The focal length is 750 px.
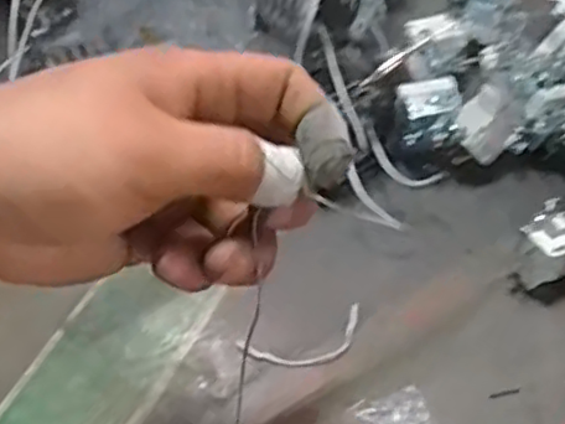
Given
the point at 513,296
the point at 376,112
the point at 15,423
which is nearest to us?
the point at 15,423

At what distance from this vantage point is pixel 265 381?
1.153 ft

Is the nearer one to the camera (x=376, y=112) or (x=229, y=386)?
(x=229, y=386)

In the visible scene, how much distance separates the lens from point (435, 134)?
405mm

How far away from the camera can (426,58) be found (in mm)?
424

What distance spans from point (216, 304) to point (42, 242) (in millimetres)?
167

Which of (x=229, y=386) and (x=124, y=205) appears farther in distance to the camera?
(x=229, y=386)

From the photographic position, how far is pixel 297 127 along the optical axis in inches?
9.58

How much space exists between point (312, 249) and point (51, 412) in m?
0.152

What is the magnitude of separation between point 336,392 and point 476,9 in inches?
9.88

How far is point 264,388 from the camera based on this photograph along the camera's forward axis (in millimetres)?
349

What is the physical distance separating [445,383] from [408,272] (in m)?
0.065

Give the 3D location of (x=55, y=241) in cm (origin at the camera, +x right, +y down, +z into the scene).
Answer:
(-6.3, 0.8, 21.5)

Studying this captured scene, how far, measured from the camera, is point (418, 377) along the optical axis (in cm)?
35.4

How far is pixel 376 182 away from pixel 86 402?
0.191 metres

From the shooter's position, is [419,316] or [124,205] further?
[419,316]

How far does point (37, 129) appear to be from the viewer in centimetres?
19.8

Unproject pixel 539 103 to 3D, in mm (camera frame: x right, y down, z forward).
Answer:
(142, -60, 415)

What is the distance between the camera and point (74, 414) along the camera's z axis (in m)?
0.348

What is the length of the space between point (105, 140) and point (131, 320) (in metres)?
0.193

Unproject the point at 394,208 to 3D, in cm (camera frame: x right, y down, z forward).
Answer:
(6.2, -0.2, 41.4)

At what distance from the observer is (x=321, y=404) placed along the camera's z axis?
13.46 inches

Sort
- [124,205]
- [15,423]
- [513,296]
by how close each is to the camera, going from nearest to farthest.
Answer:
[124,205]
[15,423]
[513,296]
